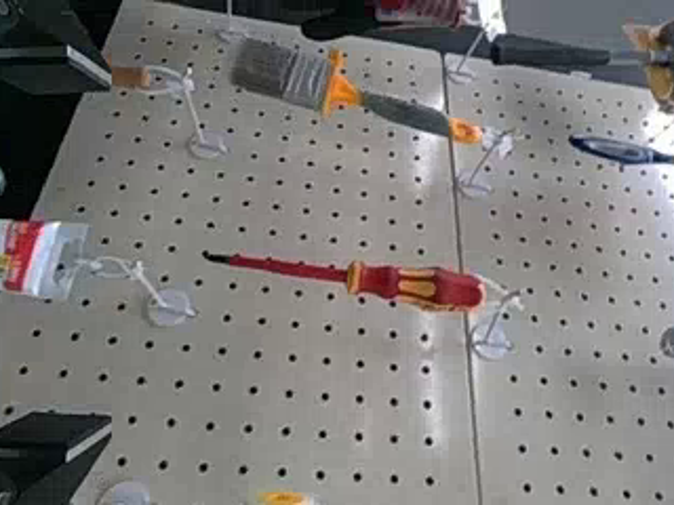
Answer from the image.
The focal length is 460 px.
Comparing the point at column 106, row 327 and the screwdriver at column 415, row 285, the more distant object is the point at column 106, row 327.
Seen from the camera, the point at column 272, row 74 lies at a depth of 15 inches.
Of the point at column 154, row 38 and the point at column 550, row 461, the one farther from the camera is the point at column 154, row 38.
